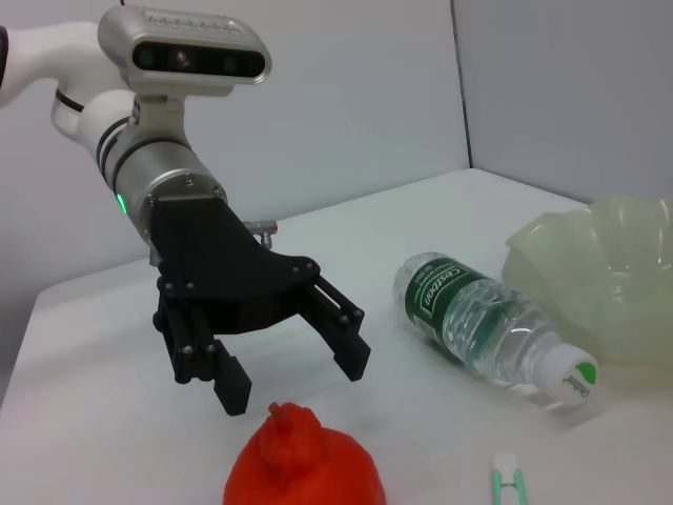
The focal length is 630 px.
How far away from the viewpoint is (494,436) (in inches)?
14.69

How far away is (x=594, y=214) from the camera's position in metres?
0.521

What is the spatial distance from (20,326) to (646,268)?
0.702 meters

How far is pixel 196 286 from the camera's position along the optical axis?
294mm

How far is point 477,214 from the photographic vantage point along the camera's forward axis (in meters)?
0.727

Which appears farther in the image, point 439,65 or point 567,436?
point 439,65

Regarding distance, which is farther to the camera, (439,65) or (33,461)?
(439,65)

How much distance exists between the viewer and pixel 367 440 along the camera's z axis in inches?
15.40

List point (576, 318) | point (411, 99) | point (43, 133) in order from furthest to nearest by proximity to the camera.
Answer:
point (411, 99) → point (43, 133) → point (576, 318)

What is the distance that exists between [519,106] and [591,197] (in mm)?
144

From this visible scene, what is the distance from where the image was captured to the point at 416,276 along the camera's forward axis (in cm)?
45.8

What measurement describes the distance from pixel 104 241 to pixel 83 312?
0.152 m

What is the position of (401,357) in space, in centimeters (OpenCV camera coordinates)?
(4.3, 7.7, 47.3)

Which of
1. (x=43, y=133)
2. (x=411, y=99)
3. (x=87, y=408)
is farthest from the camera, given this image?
(x=411, y=99)

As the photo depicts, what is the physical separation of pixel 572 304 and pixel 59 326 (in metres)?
0.495

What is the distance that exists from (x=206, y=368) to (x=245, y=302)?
0.039 m

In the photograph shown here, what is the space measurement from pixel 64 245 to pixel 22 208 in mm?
63

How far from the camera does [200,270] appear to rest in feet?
0.992

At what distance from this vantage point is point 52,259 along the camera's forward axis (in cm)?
78.3

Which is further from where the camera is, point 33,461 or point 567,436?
point 33,461

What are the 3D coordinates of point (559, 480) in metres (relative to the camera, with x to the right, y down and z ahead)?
(0.112, 0.117, 0.333)

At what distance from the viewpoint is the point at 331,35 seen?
792 millimetres

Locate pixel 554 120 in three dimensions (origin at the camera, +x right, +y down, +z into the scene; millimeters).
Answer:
(230, -146, 697)
